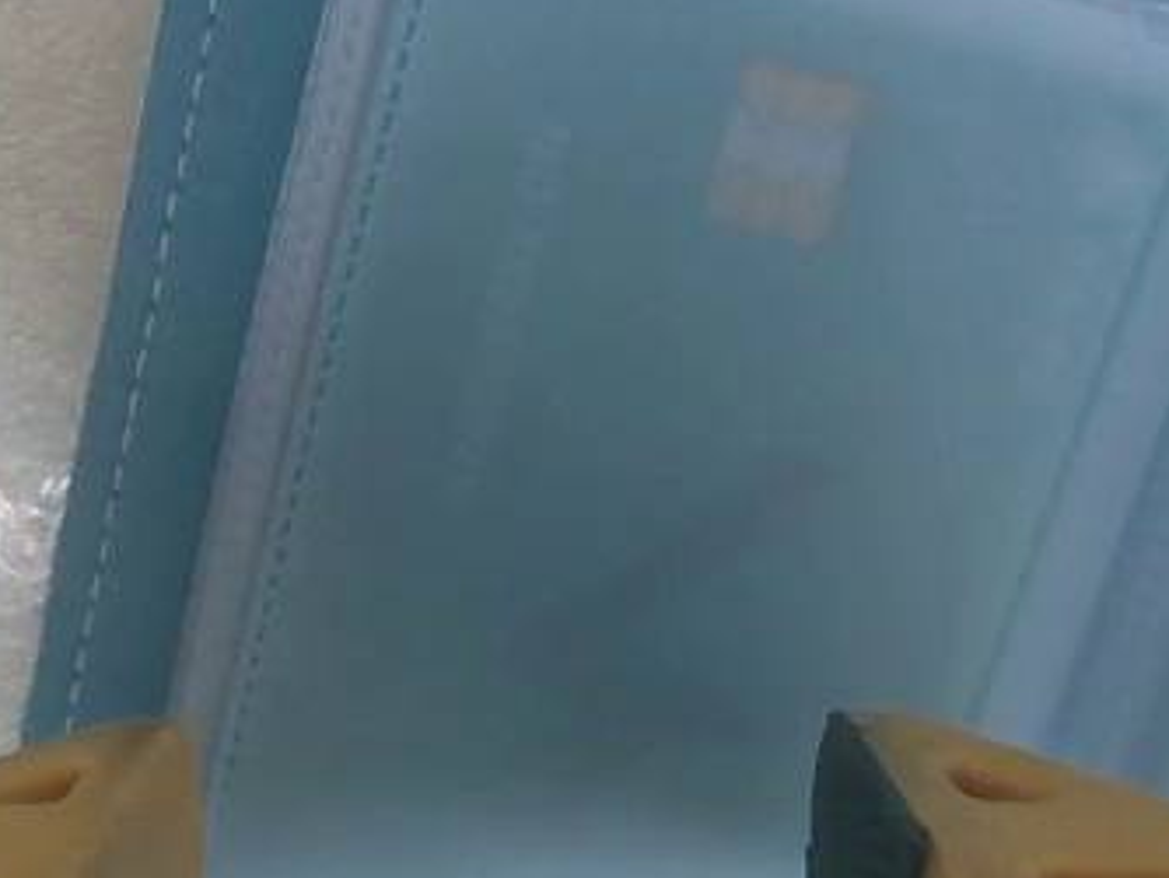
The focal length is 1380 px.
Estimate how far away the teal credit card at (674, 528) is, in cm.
10.2
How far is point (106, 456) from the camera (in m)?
0.102
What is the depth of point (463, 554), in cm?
10.2
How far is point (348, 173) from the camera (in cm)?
9.7
